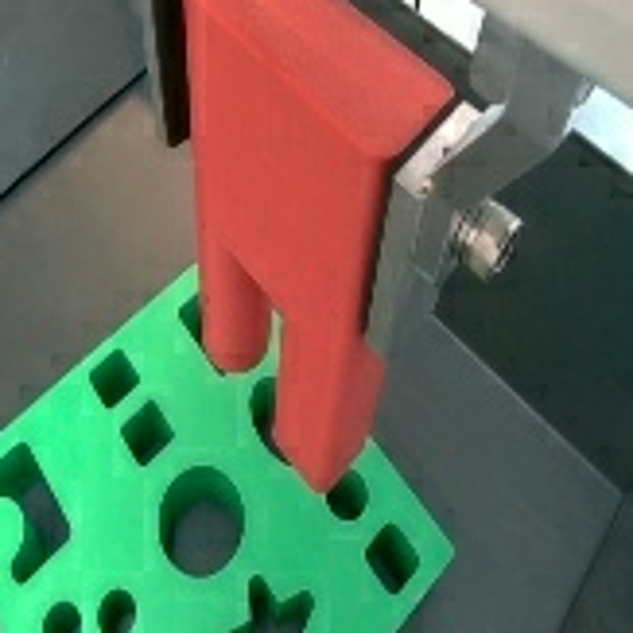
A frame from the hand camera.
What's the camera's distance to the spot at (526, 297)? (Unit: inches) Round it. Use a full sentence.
The camera is separated from the spot at (526, 297) by 18 inches.
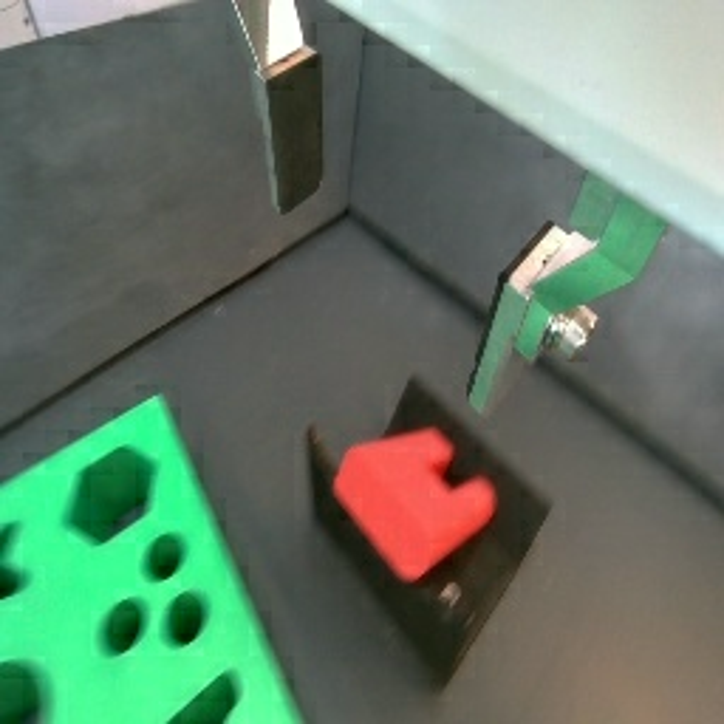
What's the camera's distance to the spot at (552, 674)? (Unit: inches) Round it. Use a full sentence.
The camera is separated from the spot at (552, 674) by 10 inches.
